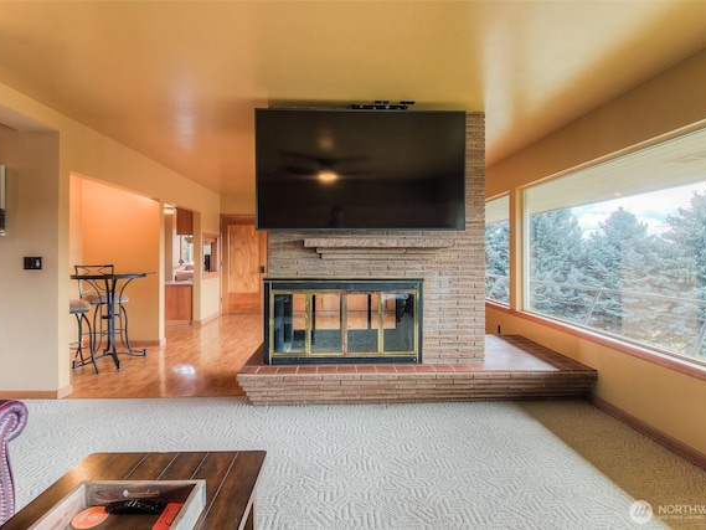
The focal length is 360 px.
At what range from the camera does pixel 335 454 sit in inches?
90.3

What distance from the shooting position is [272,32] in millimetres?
2072

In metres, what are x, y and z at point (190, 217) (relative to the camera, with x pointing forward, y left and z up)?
(6.53, 3.01, 0.87)

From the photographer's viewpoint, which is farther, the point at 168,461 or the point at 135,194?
the point at 135,194

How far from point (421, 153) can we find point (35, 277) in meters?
3.58

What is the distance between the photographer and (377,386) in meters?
3.06

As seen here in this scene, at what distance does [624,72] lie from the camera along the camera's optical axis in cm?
261

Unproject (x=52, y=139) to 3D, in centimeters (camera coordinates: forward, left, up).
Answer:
(312, 268, 111)

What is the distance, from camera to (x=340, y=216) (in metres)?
3.13

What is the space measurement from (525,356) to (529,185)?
2.10m

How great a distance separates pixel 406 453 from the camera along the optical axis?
7.59ft

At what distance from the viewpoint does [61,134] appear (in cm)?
316

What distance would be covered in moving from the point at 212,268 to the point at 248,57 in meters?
5.45

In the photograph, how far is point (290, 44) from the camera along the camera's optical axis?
7.17 feet

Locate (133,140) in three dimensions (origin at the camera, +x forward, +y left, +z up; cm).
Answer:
(390, 243, 137)

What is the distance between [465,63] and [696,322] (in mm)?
2422

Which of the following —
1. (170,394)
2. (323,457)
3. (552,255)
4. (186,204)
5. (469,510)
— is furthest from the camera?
(186,204)

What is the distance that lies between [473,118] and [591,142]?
43.0 inches

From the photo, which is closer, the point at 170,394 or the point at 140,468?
the point at 140,468

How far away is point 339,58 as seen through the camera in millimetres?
2366

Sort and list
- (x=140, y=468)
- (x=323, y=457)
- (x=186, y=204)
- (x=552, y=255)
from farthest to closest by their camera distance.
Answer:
1. (x=186, y=204)
2. (x=552, y=255)
3. (x=323, y=457)
4. (x=140, y=468)

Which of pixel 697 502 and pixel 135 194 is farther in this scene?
pixel 135 194

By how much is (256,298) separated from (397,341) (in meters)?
5.03
